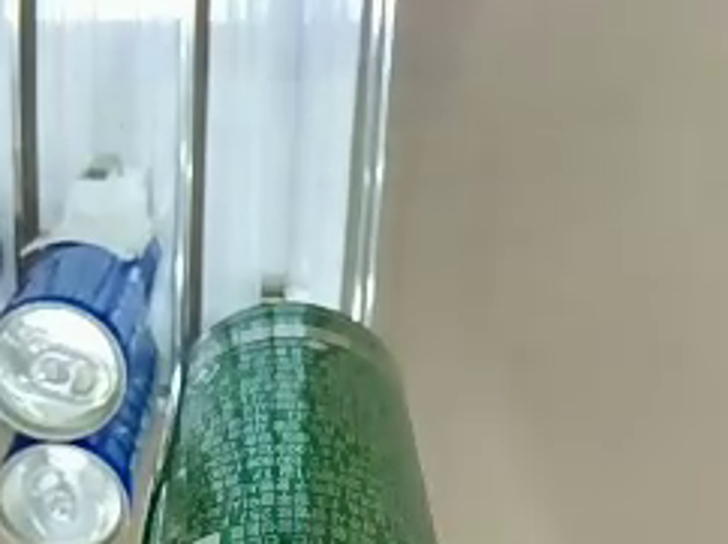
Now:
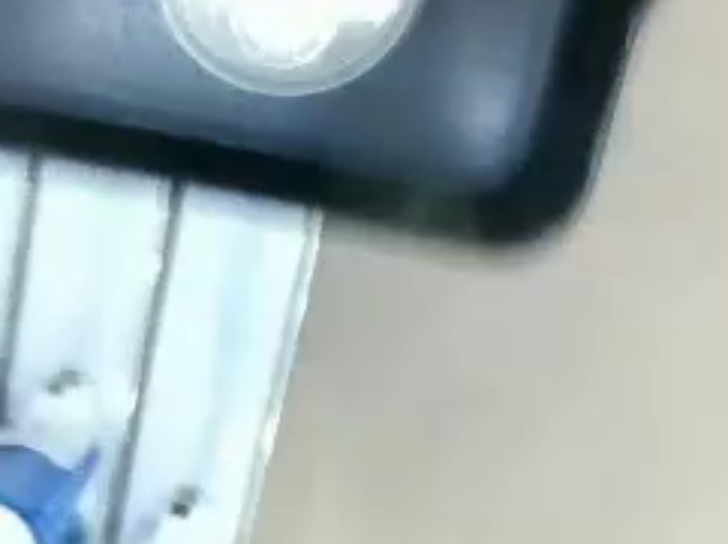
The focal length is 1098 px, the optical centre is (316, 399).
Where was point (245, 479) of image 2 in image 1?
[342, 249]
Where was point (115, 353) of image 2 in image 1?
[159, 123]
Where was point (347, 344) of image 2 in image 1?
[434, 64]
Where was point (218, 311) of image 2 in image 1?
[275, 48]
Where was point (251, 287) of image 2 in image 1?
[310, 12]
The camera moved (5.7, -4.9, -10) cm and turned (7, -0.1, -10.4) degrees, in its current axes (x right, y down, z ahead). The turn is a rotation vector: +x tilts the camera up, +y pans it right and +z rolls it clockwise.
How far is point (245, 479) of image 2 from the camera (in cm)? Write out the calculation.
Match in image 1: (342, 249)
Lens distortion: small
With the camera's turn undone = (342, 249) rotated by (-7, 0.1, 10.4) degrees = (358, 391)
Parallax in x = 358 - 245 = 113 px
Pixels from centre = 358 - 316 = 42 px
Depth = (focal length * move right - pixels from centre * move ahead) / parallax = (1098 * 5.7 - 42 * (-10)) / 113 = (6258.6 - (-420)) / 113 = 6678.6 / 113 = 59.1 cm
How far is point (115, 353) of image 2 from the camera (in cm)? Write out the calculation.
Match in image 1: (159, 123)
Lens distortion: too large to triangulate
Depth by eye: about 58.0 cm
